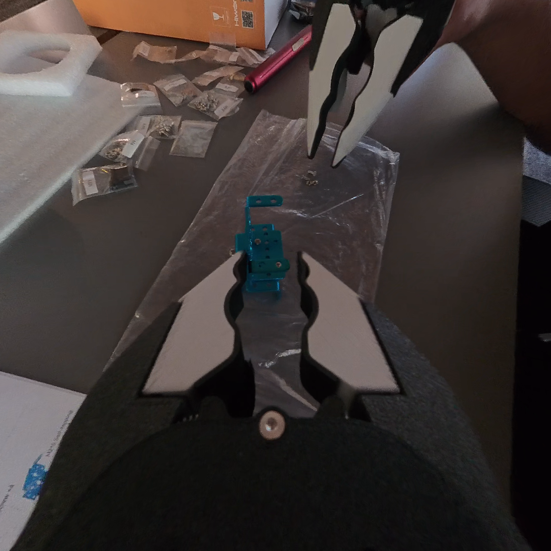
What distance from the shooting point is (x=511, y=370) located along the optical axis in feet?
0.566

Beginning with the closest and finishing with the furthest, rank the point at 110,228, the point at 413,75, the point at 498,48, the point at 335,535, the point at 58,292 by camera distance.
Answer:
the point at 335,535
the point at 58,292
the point at 110,228
the point at 498,48
the point at 413,75

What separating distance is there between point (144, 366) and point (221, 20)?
1.482 ft

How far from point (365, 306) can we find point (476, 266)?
18.6 centimetres

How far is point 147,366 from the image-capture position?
2.68 inches

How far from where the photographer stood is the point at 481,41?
0.781ft

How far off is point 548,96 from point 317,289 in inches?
15.22

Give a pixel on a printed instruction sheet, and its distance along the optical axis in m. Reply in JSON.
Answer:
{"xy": [27, 447], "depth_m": 0.145}

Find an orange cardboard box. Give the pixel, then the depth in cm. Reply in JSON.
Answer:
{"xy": [178, 15], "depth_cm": 32.1}

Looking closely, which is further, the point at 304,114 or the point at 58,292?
the point at 304,114

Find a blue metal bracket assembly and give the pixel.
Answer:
(264, 253)

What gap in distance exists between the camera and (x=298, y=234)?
0.215m

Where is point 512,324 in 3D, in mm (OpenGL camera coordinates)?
(191, -39, -186)

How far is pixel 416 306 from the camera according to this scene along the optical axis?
19.0cm

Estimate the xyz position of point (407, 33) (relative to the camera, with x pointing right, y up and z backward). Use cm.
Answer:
(9.2, 16.7, -16.0)

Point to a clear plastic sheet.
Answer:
[313, 238]

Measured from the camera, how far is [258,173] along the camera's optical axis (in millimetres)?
244

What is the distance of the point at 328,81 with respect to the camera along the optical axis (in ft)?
0.617

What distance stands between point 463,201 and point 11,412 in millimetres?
410

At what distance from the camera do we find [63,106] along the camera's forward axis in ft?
0.892

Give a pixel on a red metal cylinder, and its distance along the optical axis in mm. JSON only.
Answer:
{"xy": [277, 61], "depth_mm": 301}

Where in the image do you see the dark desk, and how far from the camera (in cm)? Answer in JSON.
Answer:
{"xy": [89, 268], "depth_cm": 19.6}

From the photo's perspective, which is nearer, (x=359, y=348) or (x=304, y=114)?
(x=359, y=348)
